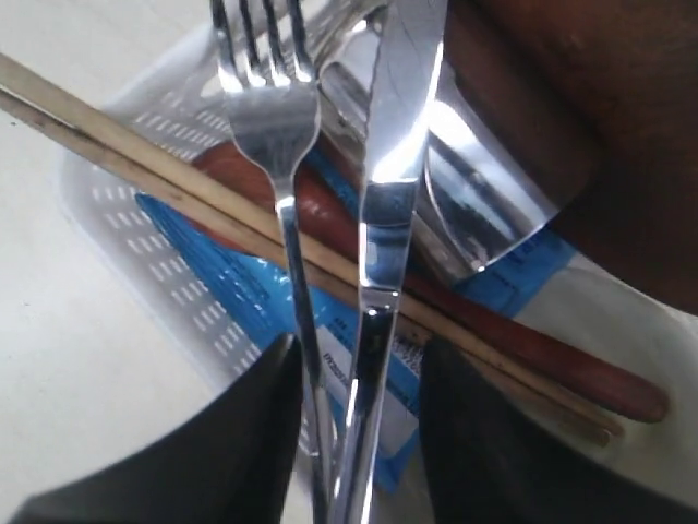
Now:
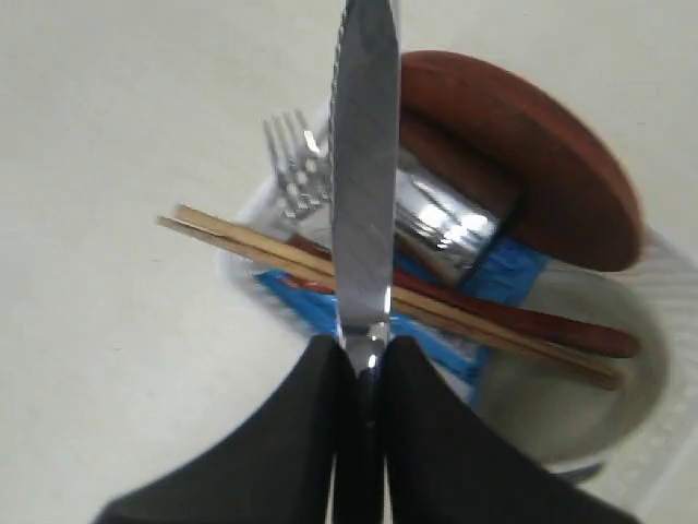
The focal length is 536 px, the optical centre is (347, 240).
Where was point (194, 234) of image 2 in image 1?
[17, 111]
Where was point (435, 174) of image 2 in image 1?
[470, 104]
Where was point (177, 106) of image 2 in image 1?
out of view
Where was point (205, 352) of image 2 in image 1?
[59, 275]
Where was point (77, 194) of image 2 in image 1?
out of view
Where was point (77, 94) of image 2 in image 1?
out of view
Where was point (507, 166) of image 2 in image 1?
[585, 118]
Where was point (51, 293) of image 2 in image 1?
out of view
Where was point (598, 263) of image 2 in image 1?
[655, 290]
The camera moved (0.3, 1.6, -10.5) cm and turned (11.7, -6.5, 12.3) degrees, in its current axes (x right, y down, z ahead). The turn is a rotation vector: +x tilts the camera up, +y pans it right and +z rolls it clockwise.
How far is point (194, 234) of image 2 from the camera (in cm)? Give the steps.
Match in image 1: (17, 111)
Lens distortion: small
Without the rotation = (17, 111) rotated by (-11.7, 6.5, -12.3) degrees = (93, 287)
Shift in x = 93 - 194 = -101 px
Pixels from centre = 93 - 347 = -254 px
Depth = (focal length * move right - pixels from centre * move ahead) / shift = (536 * 0.3 - (-254) * (-10.5)) / (-101) = (160.8 - 2667) / (-101) = -2506.2 / (-101) = 24.8 cm
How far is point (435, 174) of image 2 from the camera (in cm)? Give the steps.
Match in image 1: (470, 104)
Lens distortion: small
Without the rotation = (470, 104) rotated by (-11.7, 6.5, -12.3) degrees = (510, 184)
Shift in x = 510 - 435 = 75 px
Pixels from centre = 510 - 347 = 163 px
Depth = (focal length * move right - pixels from centre * move ahead) / shift = (536 * 0.3 - 163 * (-10.5)) / 75 = (160.8 - (-1711.5)) / 75 = 1872.3 / 75 = 25.0 cm
